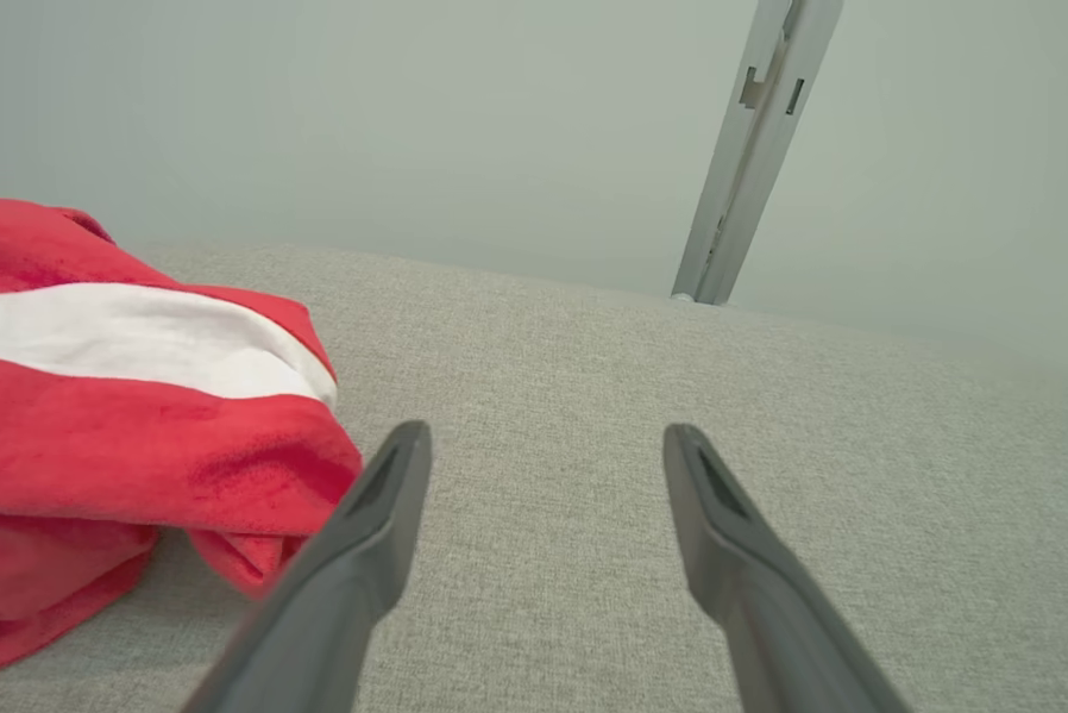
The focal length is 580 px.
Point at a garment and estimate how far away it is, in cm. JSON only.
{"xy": [7, 392], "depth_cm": 14.1}
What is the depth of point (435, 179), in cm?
65.5
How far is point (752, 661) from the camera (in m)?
0.071
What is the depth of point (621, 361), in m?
0.338
